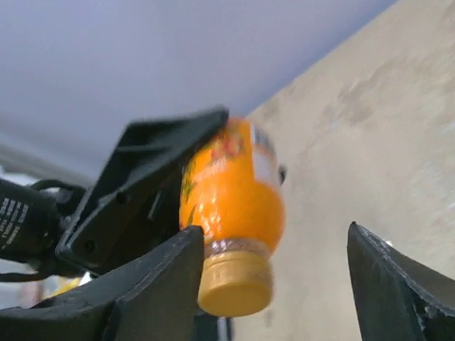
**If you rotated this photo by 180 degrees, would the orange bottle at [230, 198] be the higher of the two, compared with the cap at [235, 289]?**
no

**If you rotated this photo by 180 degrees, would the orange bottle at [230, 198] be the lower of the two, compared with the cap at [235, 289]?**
yes

